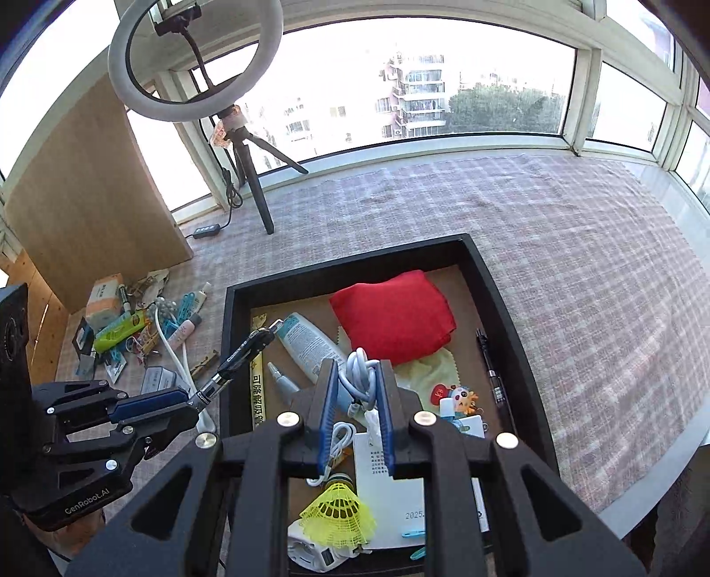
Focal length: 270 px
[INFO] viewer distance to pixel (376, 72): 376 mm
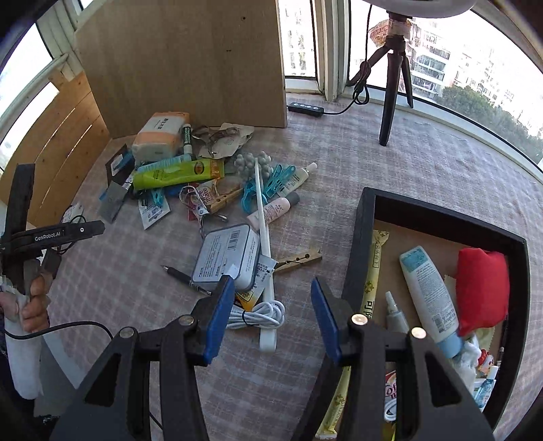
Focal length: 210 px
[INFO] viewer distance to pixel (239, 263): 189 mm
